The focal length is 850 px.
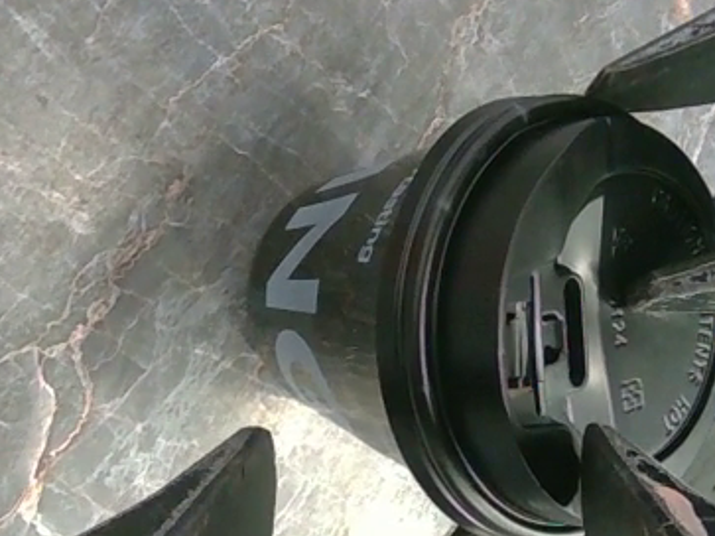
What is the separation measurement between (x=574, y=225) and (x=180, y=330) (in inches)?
4.47

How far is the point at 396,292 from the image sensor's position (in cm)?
14.3

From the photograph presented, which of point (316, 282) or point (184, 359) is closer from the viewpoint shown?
point (316, 282)

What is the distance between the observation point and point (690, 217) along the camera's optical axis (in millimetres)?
170

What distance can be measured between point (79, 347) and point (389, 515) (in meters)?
0.108

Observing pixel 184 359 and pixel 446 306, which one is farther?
pixel 184 359

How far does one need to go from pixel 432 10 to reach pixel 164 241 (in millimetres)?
108

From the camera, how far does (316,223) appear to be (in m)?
0.196

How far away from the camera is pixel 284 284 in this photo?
201mm

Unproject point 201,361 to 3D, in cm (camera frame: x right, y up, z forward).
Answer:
(-4.0, -2.5, 22.7)

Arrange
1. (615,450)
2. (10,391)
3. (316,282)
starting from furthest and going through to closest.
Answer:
1. (10,391)
2. (316,282)
3. (615,450)

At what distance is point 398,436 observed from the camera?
5.70 inches

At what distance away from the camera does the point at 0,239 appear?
0.201m

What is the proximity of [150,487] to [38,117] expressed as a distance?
94 millimetres

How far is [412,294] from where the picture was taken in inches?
5.58

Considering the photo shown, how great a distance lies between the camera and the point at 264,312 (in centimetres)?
21.5

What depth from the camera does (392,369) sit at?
144 millimetres

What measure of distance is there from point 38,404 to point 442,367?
111 millimetres

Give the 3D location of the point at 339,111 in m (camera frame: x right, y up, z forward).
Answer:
(-0.004, 0.044, 0.246)

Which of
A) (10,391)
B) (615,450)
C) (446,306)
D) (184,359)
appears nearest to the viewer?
(615,450)

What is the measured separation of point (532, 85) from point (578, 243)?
144 mm

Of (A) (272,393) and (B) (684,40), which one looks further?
(A) (272,393)

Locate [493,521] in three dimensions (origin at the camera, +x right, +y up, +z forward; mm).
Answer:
(24, -45, 147)
